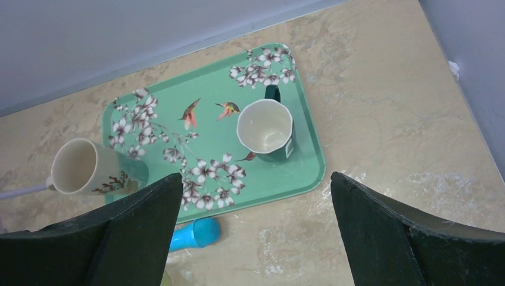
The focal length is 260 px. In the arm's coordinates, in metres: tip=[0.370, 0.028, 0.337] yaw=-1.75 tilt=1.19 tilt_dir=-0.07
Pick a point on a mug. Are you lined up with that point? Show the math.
Mug: pixel (123, 172)
Spot straight below the gripper: (305, 227)
Gap right in the picture ≈ -0.306 m
Gap up in the picture ≈ 0.093 m
Picture right, in the arm's axes = (cos(yaw), sin(yaw)) = (cos(-1.75), sin(-1.75)) = (-0.178, -0.984)
Picture up, in the arm's axes = (-sin(yaw), cos(yaw)) = (0.984, -0.178)
Move = gap right × picture right + gap up × picture up = -0.306 × (-0.178, -0.984) + 0.093 × (0.984, -0.178) = (0.146, 0.285) m
Target = tip + move = (0.370, 0.028) + (0.146, 0.285) = (0.516, 0.313) m
Distance to move = √(0.146² + 0.285²) = 0.320 m
Lined up (within 0.02 m)? 0.320 ≥ 0.02, so no
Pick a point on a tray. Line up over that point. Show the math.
Tray: pixel (169, 125)
Spot straight below the gripper: (305, 227)
Gap right in the picture ≈ -0.270 m
Gap up in the picture ≈ 0.210 m
Picture right, in the arm's axes = (cos(yaw), sin(yaw)) = (cos(-1.75), sin(-1.75)) = (-0.178, -0.984)
Picture up, in the arm's axes = (-sin(yaw), cos(yaw)) = (0.984, -0.178)
Move = gap right × picture right + gap up × picture up = -0.270 × (-0.178, -0.984) + 0.210 × (0.984, -0.178) = (0.255, 0.228) m
Target = tip + move = (0.370, 0.028) + (0.255, 0.228) = (0.625, 0.256) m
Distance to move = √(0.255² + 0.228²) = 0.342 m
Lined up to begin with (within 0.02 m)? 0.342 ≥ 0.02, so no
